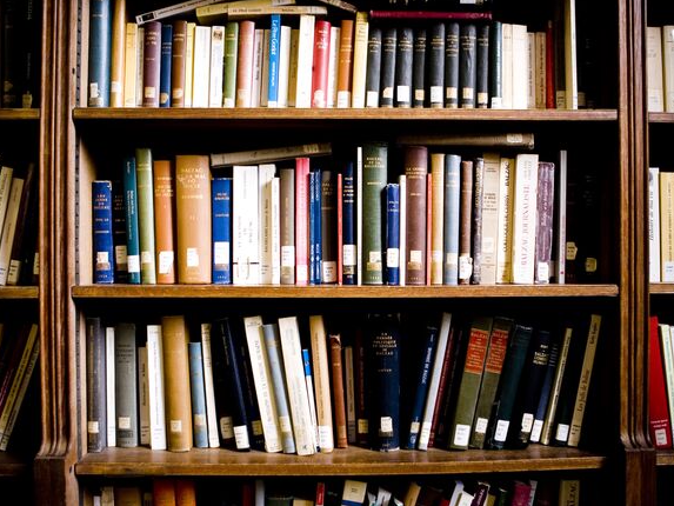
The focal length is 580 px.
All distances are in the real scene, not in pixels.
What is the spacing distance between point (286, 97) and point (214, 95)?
0.16 meters

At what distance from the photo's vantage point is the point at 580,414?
134cm

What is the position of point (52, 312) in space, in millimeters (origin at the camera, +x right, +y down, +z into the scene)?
(-595, 124, 1219)

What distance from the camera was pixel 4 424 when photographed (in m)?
1.30

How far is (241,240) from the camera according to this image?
4.31ft

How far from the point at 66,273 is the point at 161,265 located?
7.7 inches

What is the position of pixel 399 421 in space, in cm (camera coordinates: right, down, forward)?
(14, 39, 135)

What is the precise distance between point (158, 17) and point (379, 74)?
0.52m

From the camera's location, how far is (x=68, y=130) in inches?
48.8

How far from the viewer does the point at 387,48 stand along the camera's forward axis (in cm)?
132

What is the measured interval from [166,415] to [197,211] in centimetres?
47

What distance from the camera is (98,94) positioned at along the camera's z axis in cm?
129

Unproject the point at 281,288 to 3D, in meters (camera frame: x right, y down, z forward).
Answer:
(-0.12, 0.08, 1.25)

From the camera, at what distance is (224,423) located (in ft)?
4.41

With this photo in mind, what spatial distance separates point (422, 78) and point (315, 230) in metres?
0.42

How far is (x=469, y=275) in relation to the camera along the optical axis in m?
1.32

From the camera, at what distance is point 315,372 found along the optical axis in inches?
52.7

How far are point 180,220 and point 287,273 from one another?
27 centimetres
